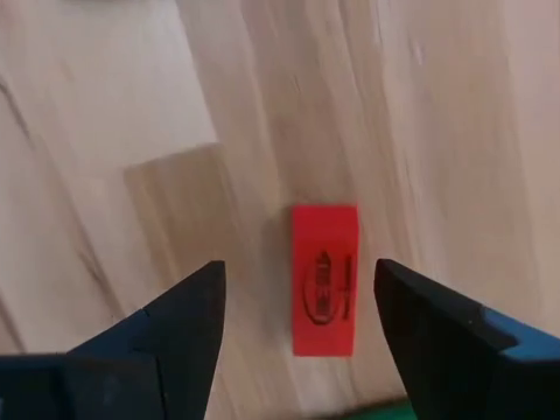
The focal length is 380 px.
the red eraser seen at column 327, row 278 z-depth (inches) = 4.7
the point at column 265, row 263 range from camera (inches) = 4.9
the point at column 433, row 256 z distance from camera (inches) = 5.0
